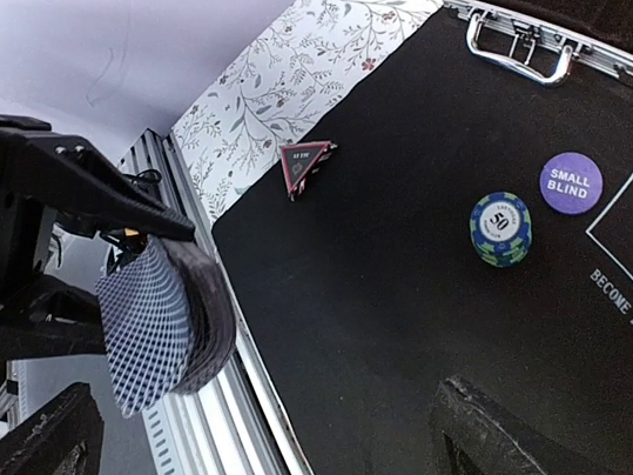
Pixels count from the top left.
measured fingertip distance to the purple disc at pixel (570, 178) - 25.3 cm.
